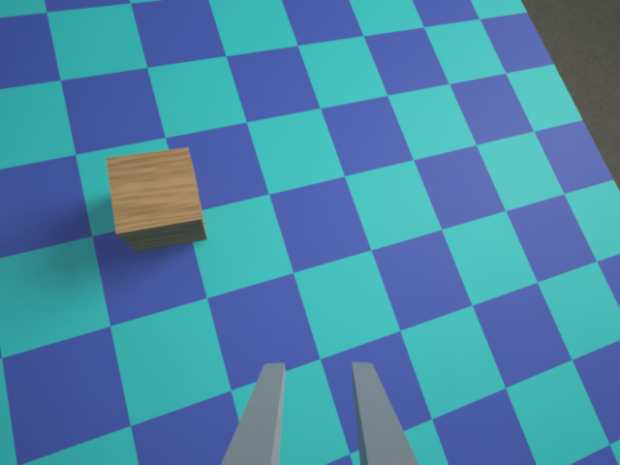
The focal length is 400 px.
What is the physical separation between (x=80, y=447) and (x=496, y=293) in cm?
23.7

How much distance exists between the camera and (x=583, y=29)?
5.120 ft

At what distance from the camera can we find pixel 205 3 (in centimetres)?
26.6

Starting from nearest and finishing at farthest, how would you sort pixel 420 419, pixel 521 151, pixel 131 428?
pixel 131 428, pixel 420 419, pixel 521 151

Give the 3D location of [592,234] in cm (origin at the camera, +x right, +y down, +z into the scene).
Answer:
(18.9, 0.2, 26.8)

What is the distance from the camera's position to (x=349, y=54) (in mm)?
274

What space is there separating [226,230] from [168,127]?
0.072m

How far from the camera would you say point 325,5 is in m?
0.283

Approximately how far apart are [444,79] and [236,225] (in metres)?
0.180

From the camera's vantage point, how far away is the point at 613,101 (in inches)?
58.40

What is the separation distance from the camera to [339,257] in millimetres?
233

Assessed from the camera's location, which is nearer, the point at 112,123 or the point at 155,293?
the point at 155,293

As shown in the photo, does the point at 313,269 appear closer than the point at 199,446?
No

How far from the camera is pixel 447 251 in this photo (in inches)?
9.70

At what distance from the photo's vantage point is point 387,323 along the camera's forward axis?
228 millimetres

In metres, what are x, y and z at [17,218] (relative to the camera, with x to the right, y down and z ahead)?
(-0.152, -0.007, 0.209)

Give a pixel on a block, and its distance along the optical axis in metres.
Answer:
(155, 200), 0.186 metres

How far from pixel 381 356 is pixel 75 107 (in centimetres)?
22.5
